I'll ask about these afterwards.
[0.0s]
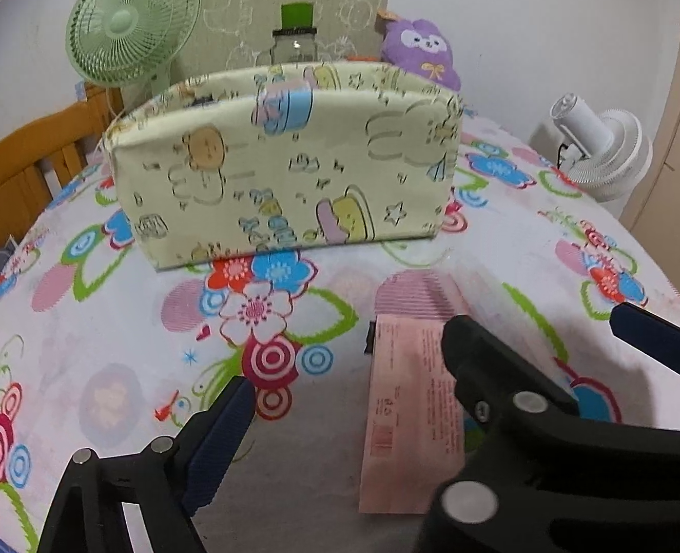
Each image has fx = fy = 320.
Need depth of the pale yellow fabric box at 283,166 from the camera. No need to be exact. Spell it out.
one hundred fifty-one millimetres
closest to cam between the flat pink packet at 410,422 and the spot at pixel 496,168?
the flat pink packet at 410,422
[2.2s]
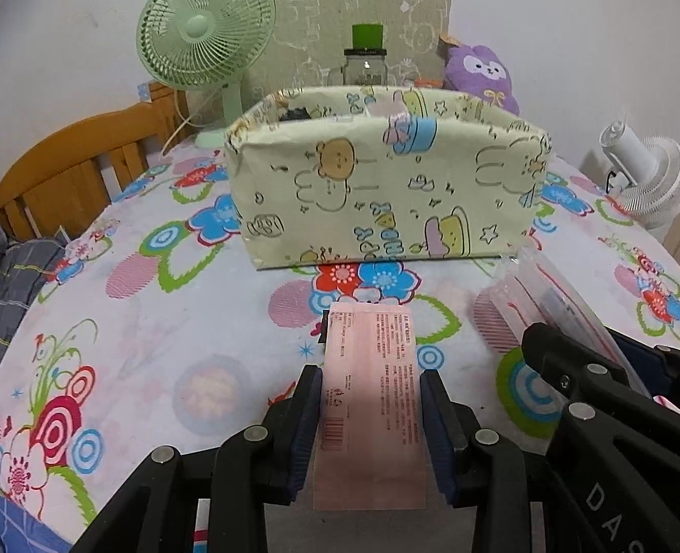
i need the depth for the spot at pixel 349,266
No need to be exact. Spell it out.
two hundred thirteen millimetres
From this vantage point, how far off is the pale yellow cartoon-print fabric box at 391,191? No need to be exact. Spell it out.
one hundred seventy-three millimetres
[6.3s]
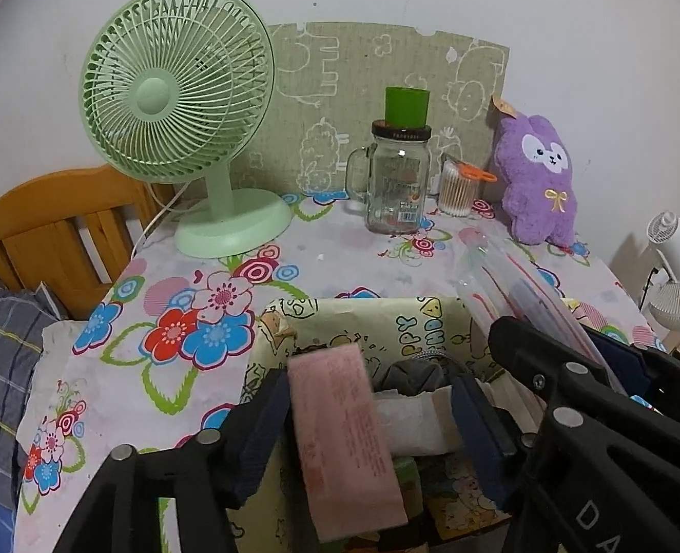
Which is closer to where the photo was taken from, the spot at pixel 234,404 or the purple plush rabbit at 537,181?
the spot at pixel 234,404
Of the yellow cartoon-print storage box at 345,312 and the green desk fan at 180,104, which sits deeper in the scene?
the green desk fan
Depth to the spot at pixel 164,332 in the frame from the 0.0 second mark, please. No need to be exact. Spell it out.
one hundred fifty-four millimetres
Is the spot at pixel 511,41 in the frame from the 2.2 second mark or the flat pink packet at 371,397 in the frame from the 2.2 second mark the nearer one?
the flat pink packet at 371,397 in the frame from the 2.2 second mark
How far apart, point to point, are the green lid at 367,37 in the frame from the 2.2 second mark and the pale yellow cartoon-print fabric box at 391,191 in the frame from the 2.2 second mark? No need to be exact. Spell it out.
four hundred fifteen millimetres
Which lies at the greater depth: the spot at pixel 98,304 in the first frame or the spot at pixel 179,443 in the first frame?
the spot at pixel 98,304 in the first frame
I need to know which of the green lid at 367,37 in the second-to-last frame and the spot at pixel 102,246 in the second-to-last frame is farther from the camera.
the green lid at 367,37 in the second-to-last frame
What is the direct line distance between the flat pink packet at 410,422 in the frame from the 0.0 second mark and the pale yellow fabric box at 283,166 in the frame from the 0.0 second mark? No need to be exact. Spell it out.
one hundred thirty-one millimetres
